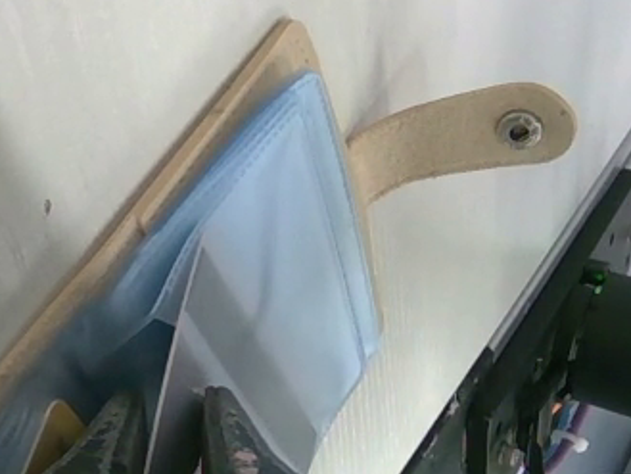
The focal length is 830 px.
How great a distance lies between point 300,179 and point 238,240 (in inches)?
0.91

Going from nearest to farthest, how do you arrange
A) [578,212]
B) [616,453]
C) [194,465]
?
[194,465] → [578,212] → [616,453]

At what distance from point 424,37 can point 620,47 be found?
0.684 feet

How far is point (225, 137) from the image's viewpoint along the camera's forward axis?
15.8 centimetres

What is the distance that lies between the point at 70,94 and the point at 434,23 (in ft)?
0.423

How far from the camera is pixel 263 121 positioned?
16.1cm

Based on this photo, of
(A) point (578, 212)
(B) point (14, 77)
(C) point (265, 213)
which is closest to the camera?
(B) point (14, 77)

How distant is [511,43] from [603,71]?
0.402 ft

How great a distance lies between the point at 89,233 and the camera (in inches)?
5.26

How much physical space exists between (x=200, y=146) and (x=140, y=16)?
0.086ft

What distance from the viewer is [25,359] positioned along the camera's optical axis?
124mm

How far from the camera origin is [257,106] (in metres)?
0.164

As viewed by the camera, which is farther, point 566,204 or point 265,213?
point 566,204

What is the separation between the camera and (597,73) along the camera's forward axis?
1.247 ft

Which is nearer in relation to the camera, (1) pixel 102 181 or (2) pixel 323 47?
(1) pixel 102 181

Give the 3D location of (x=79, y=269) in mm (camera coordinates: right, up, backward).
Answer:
(-39, -5, -133)

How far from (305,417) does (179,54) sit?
95 millimetres

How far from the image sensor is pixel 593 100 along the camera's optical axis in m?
0.383

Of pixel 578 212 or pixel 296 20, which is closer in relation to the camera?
pixel 296 20

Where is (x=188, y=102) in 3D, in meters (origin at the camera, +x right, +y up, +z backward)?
(-0.023, 0.024, -0.149)

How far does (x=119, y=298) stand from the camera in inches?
5.36

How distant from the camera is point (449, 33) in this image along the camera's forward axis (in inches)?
9.37

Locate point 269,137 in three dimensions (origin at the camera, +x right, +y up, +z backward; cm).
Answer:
(-1.0, 1.9, -16.2)
